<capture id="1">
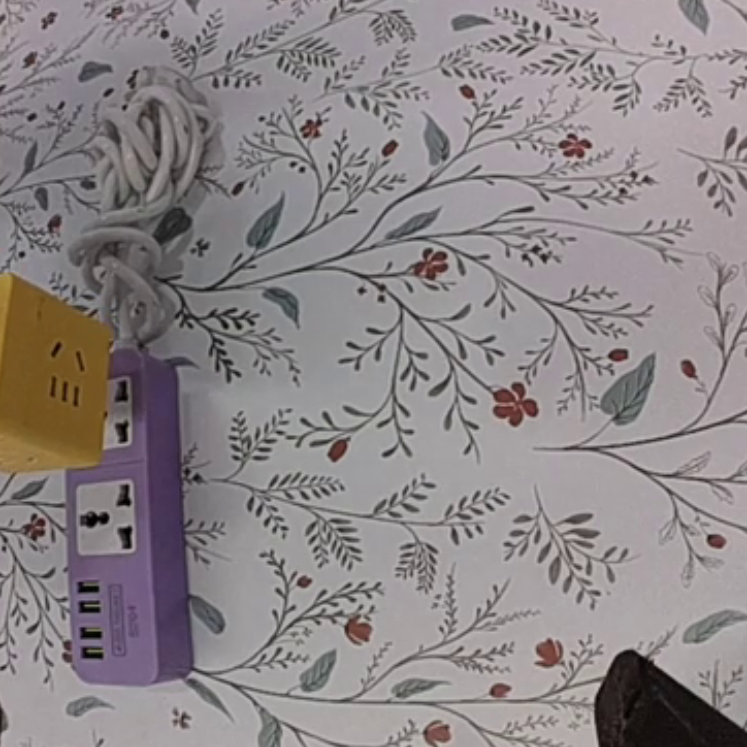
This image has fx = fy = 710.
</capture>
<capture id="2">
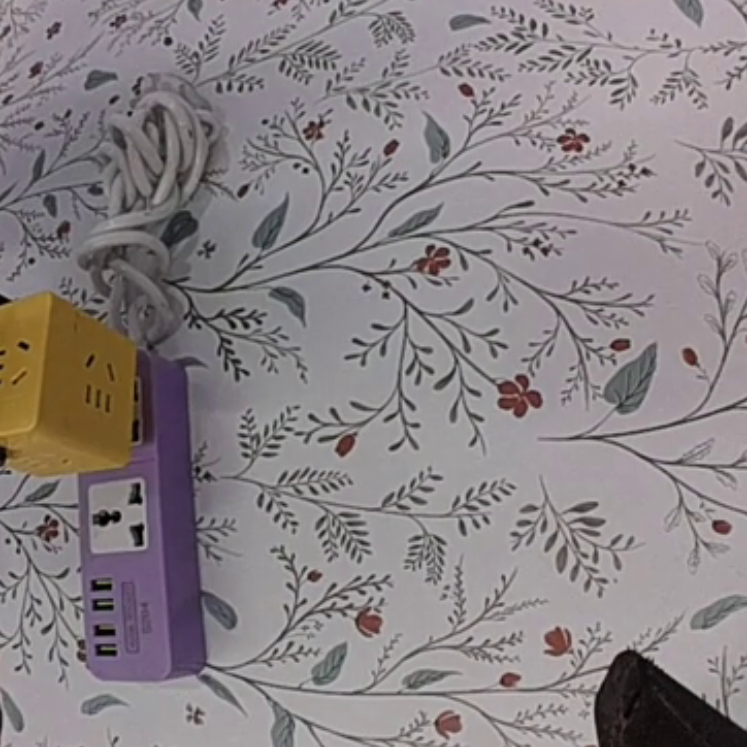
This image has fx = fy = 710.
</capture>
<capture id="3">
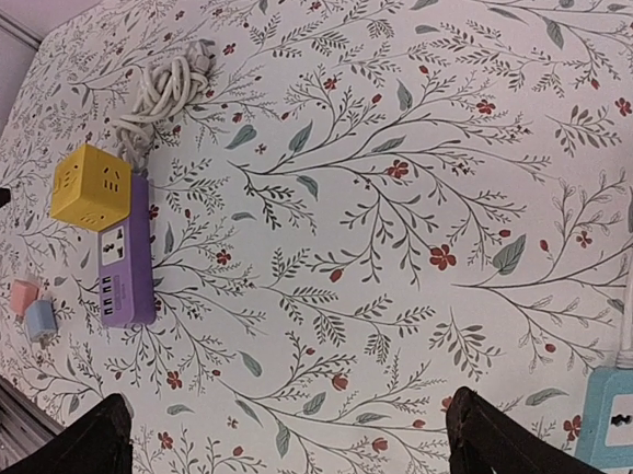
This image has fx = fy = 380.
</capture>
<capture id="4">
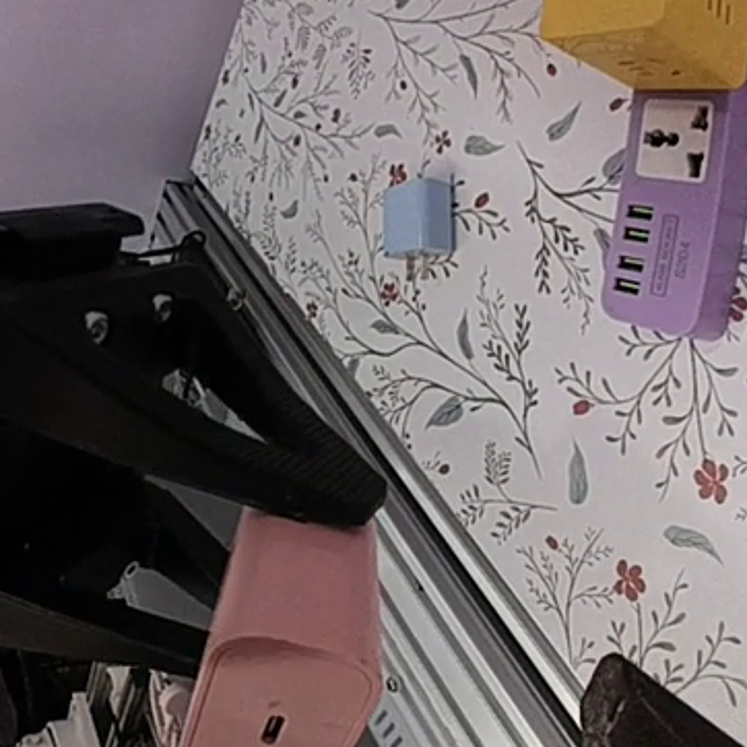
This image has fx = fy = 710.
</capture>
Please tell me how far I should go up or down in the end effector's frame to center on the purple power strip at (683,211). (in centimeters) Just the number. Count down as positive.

-3.3

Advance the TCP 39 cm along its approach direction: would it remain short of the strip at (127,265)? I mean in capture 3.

nope

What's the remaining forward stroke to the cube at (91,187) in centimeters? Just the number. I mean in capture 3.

22.3

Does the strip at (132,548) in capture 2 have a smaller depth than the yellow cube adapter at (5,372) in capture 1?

nope

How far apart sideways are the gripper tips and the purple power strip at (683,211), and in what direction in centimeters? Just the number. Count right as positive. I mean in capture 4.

15.4

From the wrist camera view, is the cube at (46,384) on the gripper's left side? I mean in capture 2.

yep

